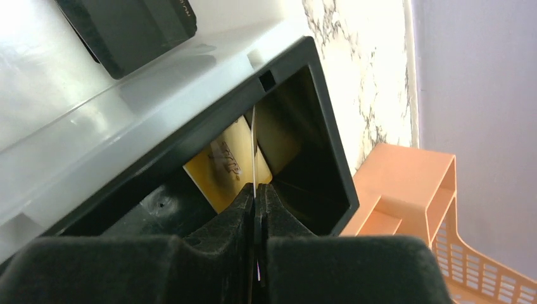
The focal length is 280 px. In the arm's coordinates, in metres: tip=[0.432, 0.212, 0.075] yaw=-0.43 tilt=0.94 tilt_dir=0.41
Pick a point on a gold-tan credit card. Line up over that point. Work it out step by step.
Gold-tan credit card: pixel (225, 161)
Going straight down, the gripper lands at: (219, 172)
Error right in the image ≈ 0.003 m
Error up in the image ≈ 0.007 m
Image right, in the arm's axes = (cos(yaw), sin(yaw)) = (cos(-0.43), sin(-0.43)) = (0.909, -0.417)
Image up, in the arm's axes = (-sin(yaw), cos(yaw)) = (0.417, 0.909)
Move = error right × image right + error up × image up = 0.003 × (0.909, -0.417) + 0.007 × (0.417, 0.909) = (0.006, 0.005) m
Target = tip + move = (0.432, 0.212) + (0.006, 0.005) = (0.438, 0.217) m
Length of the move = √(0.006² + 0.005²) = 0.008 m
Lined up before the move (within 0.02 m)? 0.008 < 0.02, so yes
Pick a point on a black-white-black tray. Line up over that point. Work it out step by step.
Black-white-black tray: pixel (325, 121)
Going straight down, the gripper lands at: (219, 172)
Error right in the image ≈ 0.023 m
Error up in the image ≈ 0.037 m
Image right, in the arm's axes = (cos(yaw), sin(yaw)) = (cos(-0.43), sin(-0.43)) = (0.909, -0.417)
Image up, in the arm's axes = (-sin(yaw), cos(yaw)) = (0.417, 0.909)
Move = error right × image right + error up × image up = 0.023 × (0.909, -0.417) + 0.037 × (0.417, 0.909) = (0.036, 0.024) m
Target = tip + move = (0.432, 0.212) + (0.036, 0.024) = (0.468, 0.236) m
Length of the move = √(0.036² + 0.024²) = 0.043 m
Lined up before the move (within 0.02 m)? 0.043 ≥ 0.02, so no
